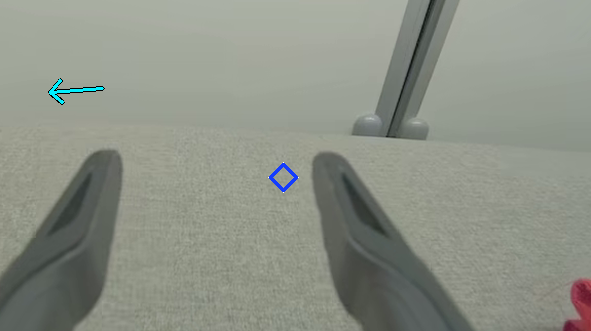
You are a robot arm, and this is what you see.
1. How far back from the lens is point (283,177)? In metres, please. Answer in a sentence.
Point (283,177) lies at roughly 0.349 m from the camera.
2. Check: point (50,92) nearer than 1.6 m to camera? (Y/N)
Y
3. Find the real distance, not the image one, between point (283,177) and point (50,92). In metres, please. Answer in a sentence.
The real-world distance between point (283,177) and point (50,92) is approximately 0.453 m.
